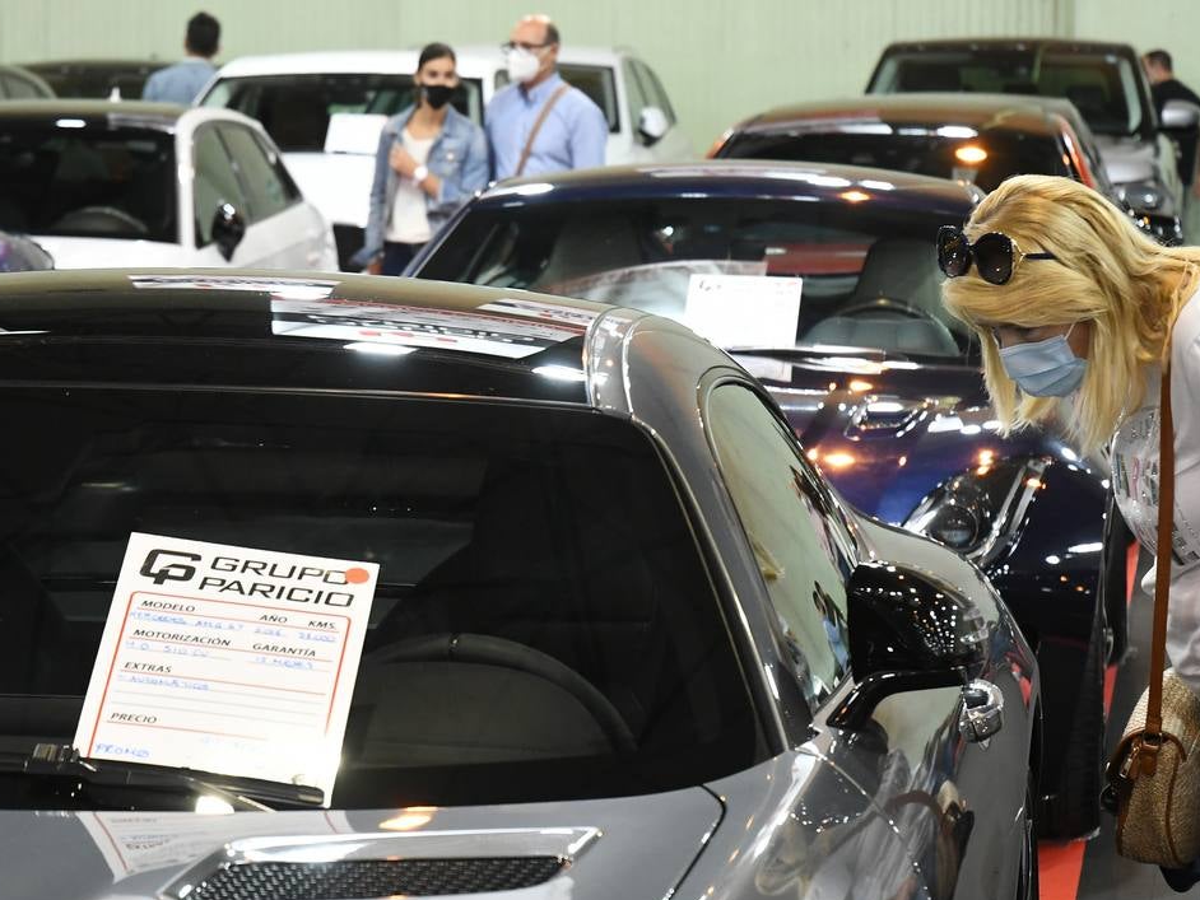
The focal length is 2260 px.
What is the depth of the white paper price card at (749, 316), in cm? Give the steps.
Edges: (684, 308), (800, 313)
Real size ~ 29.9 cm
Size in pixels = sqrt((800 - 684)**2 + (313 - 308)**2) = 116 px
Distance = focal length * real size / size in pixels = 2260 * 29.9 / 116 = 582.5 cm
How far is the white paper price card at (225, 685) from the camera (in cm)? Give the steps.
Edges: (102, 635), (356, 685)
Real size ~ 27.2 cm
Size in pixels = sqrt((356 - 102)**2 + (685 - 635)**2) = 259 px
Distance = focal length * real size / size in pixels = 2260 * 27.2 / 259 = 237.3 cm
